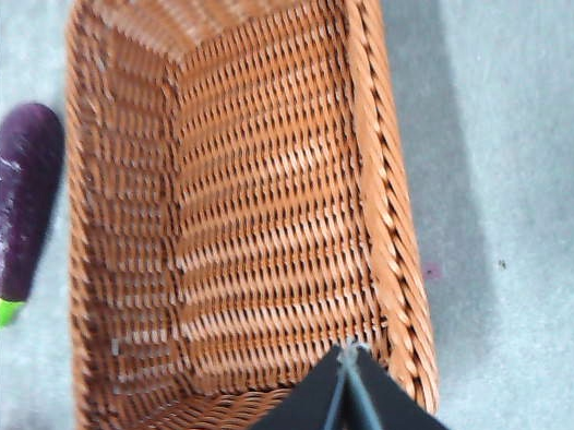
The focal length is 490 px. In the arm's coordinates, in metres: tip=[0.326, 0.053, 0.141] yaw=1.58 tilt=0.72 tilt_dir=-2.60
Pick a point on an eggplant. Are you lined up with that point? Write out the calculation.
Eggplant: pixel (24, 205)
Spot straight below the gripper: (422, 363)
Error right in the picture ~ -0.296 m
Error up in the picture ~ 0.112 m
Picture right, in the arm's axes = (cos(yaw), sin(yaw)) = (cos(1.58), sin(1.58)) = (-0.009, 1.000)
Picture up, in the arm's axes = (-sin(yaw), cos(yaw)) = (-1.000, -0.009)
Move = error right * picture right + error up * picture up = -0.296 * (-0.009, 1.000) + 0.112 * (-1.000, -0.009) = (-0.109, -0.297) m
Goal = tip + move = (0.326, 0.053) + (-0.109, -0.297) = (0.217, -0.244) m
Distance to move = sqrt((-0.109)**2 + (-0.297)**2) = 0.316 m
Lined up (within 0.02 m)? 0.316 >= 0.02, so no
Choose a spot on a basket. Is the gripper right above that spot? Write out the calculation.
Basket: pixel (236, 207)
Spot straight below the gripper: (422, 363)
Error right in the picture ~ -0.124 m
Error up in the picture ~ 0.093 m
Picture right, in the arm's axes = (cos(yaw), sin(yaw)) = (cos(1.58), sin(1.58)) = (-0.009, 1.000)
Picture up, in the arm's axes = (-sin(yaw), cos(yaw)) = (-1.000, -0.009)
Move = error right * picture right + error up * picture up = -0.124 * (-0.009, 1.000) + 0.093 * (-1.000, -0.009) = (-0.092, -0.125) m
Goal = tip + move = (0.326, 0.053) + (-0.092, -0.125) = (0.234, -0.072) m
Distance to move = sqrt((-0.092)**2 + (-0.125)**2) = 0.155 m
Lined up (within 0.02 m)? 0.155 >= 0.02, so no
